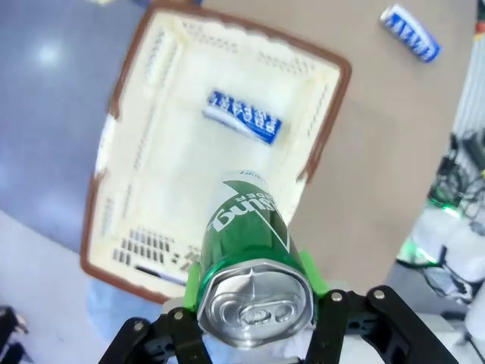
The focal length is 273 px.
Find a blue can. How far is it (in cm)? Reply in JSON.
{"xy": [244, 117], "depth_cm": 43.6}
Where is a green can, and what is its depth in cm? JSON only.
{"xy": [252, 251], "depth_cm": 11.0}
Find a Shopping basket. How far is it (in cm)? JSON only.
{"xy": [122, 99], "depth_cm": 29.0}
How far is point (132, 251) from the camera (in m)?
0.423
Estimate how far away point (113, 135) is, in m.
0.303
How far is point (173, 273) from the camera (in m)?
0.413
